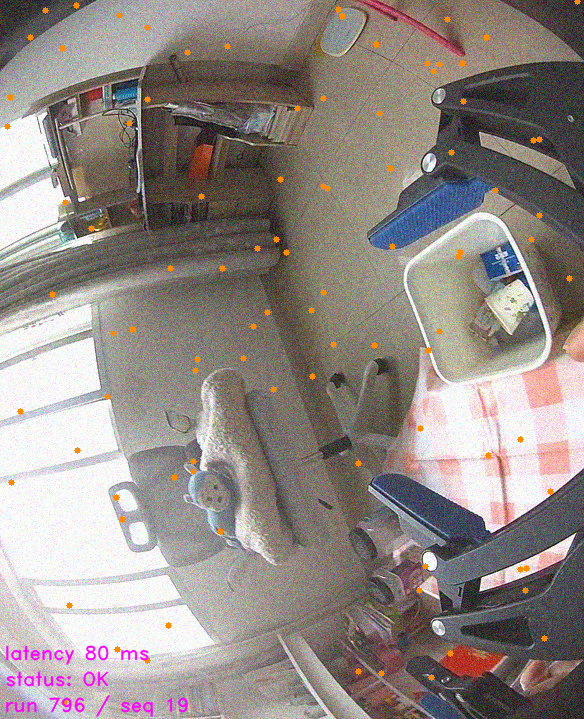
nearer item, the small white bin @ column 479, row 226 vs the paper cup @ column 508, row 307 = the small white bin
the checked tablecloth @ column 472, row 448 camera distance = 390 millimeters
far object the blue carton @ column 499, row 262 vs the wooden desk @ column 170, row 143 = the wooden desk
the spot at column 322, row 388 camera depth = 1453 millimeters
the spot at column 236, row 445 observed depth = 653 millimeters
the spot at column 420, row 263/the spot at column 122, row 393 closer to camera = the spot at column 420, row 263
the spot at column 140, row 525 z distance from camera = 891 millimeters
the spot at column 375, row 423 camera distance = 1087 millimeters
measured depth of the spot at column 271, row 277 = 1630 millimeters
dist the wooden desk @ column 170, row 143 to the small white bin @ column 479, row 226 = 1439 millimeters
